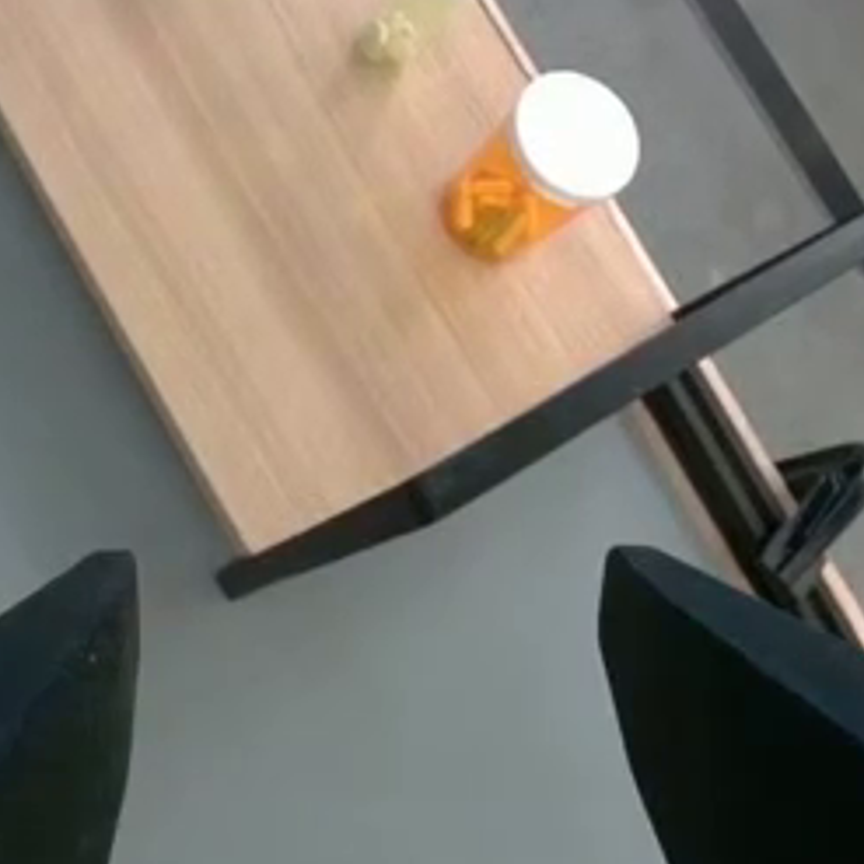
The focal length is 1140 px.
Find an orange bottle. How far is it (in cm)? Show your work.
Location: (550, 166)
Edges: (481, 256), (611, 92)
Apparent size = √((611 − 481)² + (256 − 92)²) = 209 px
Real size ≈ 7.1 cm
Distance = focal length × real size ÷ apparent size = 1140 × 7.1 ÷ 209 = 38.7 cm
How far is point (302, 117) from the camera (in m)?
0.414
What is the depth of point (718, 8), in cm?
163.1
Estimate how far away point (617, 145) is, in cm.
37.1
